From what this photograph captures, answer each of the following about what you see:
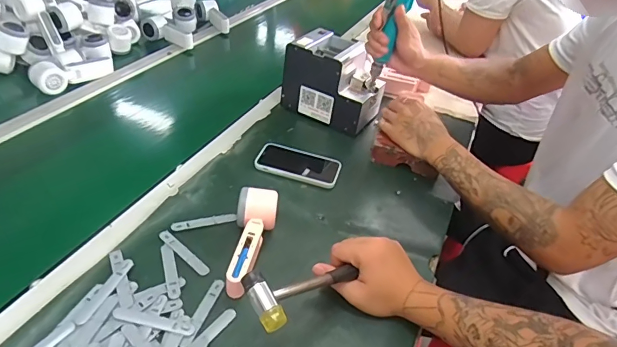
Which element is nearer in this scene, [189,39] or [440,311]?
[440,311]

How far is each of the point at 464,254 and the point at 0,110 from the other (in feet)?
3.642

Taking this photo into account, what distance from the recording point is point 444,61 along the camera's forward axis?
800 mm

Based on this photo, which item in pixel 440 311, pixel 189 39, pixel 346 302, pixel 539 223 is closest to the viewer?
pixel 440 311

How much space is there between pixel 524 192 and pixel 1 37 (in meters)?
1.050

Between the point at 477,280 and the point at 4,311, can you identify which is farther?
the point at 477,280

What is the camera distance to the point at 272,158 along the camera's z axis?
0.755 meters

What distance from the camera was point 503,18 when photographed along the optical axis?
45.29 inches

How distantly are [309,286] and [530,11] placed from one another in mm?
988

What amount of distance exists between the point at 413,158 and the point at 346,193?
14.6cm

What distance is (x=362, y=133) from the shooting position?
0.901 metres

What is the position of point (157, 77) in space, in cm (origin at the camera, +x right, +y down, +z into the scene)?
(-41.0, -25.9, 114.3)

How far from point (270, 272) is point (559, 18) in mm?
990

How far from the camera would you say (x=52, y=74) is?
0.859 metres

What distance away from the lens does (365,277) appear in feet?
1.697

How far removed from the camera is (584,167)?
664 mm

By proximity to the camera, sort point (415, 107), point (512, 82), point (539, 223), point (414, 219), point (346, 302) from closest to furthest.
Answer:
point (346, 302), point (539, 223), point (414, 219), point (415, 107), point (512, 82)

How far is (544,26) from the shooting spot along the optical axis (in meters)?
1.084

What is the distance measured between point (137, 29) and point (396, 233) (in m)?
0.901

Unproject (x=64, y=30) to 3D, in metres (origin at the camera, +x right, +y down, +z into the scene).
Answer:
(-0.561, -0.328, 0.969)

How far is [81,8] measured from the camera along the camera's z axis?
3.357ft

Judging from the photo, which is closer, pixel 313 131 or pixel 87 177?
pixel 313 131

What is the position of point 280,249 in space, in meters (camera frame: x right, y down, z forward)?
(-0.040, 0.110, 0.608)
